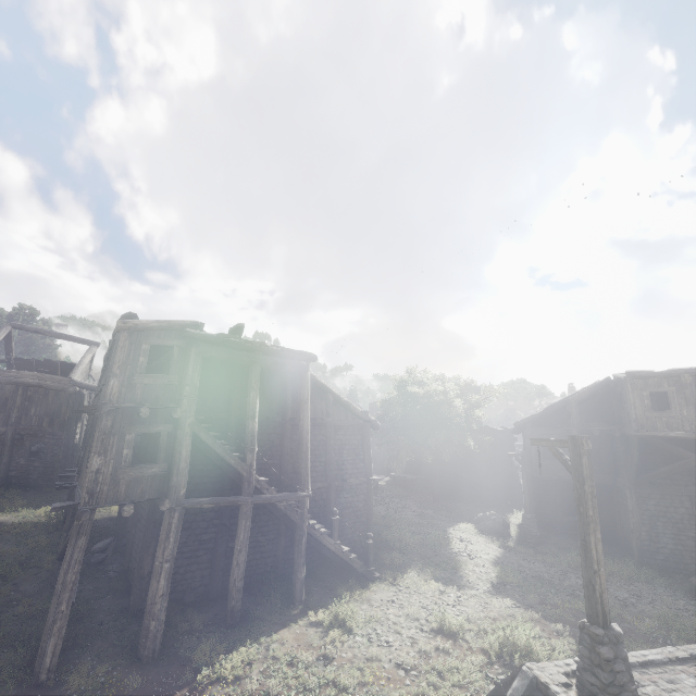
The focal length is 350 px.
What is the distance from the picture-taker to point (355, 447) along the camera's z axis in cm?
1808

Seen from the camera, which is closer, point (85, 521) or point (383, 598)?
point (85, 521)

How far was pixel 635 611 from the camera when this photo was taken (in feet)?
43.5

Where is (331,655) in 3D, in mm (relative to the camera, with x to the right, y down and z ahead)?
(-477, 8697, 9852)

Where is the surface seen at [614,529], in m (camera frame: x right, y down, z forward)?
(16.70, 11.32, 21.77)

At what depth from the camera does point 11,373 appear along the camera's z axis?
758 inches

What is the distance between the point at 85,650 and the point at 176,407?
6882 millimetres

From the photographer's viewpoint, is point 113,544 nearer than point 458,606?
No

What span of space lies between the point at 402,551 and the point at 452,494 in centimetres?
1746

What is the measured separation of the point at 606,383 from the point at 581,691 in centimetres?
1741

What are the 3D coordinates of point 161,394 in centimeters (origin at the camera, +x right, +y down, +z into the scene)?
(-610, 151, 1139)

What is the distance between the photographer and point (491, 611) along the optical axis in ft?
41.4

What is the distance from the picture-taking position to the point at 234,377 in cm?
1480

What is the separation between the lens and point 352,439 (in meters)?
18.1

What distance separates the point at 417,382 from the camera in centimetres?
3017

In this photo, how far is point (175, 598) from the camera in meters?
12.2

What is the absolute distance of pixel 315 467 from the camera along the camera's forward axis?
16.5m

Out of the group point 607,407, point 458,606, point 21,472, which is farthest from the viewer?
point 607,407

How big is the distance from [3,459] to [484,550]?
2589 centimetres

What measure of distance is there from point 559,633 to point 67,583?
14.7 metres

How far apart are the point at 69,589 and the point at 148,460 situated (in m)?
5.74

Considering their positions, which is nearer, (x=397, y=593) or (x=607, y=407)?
(x=397, y=593)

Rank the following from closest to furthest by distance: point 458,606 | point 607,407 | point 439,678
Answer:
point 439,678
point 458,606
point 607,407
